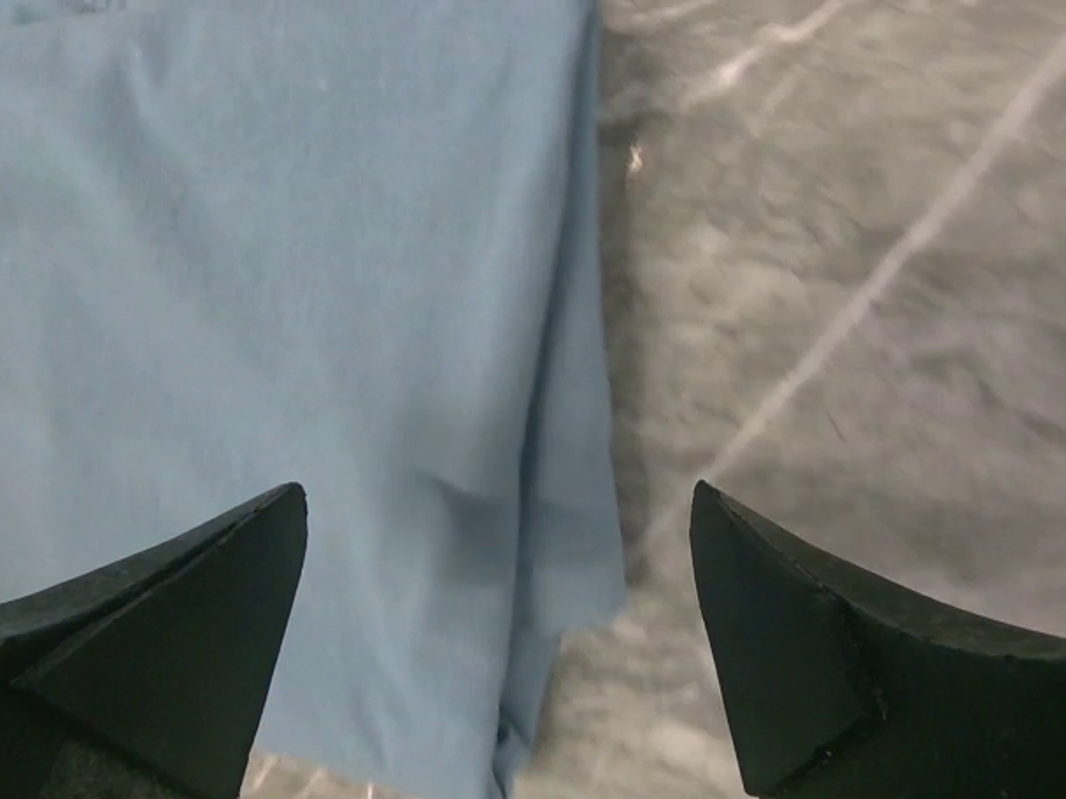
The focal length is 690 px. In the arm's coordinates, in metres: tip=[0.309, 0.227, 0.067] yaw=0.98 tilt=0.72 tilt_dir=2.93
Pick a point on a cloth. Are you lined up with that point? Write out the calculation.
Cloth: at (269, 244)
Where the gripper would land if lowered straight down: (541, 460)
Gap right in the image ~ -0.075 m
Gap up in the image ~ 0.056 m
Image right, in the arm's axes = (cos(yaw), sin(yaw)) = (cos(0.98), sin(0.98)) = (0.557, 0.830)
Image up, in the arm's axes = (-sin(yaw), cos(yaw)) = (-0.830, 0.557)
Move = gap right * image right + gap up * image up = -0.075 * (0.557, 0.830) + 0.056 * (-0.830, 0.557) = (-0.088, -0.031) m
Target = tip + move = (0.309, 0.227) + (-0.088, -0.031) = (0.221, 0.196) m
Length of the move = sqrt((-0.088)**2 + (-0.031)**2) = 0.093 m
Lined up (within 0.02 m)? 0.093 >= 0.02, so no
